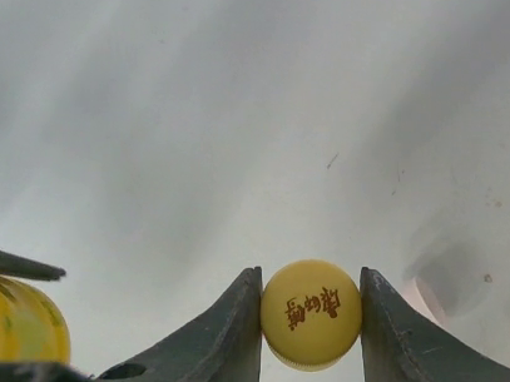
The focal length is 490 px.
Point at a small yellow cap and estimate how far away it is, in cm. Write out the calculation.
Pixel: (312, 299)
Endpoints: (311, 261), (311, 370)
Span in pixels = 370 − 261 = 109 px
Actual span ≈ 2.8 cm
Distance from the camera = focal length × actual span ÷ span in pixels = 490 × 2.8 ÷ 109 = 12.6 cm
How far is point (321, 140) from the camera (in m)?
0.28
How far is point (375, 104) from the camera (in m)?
0.28
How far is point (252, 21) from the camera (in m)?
0.31
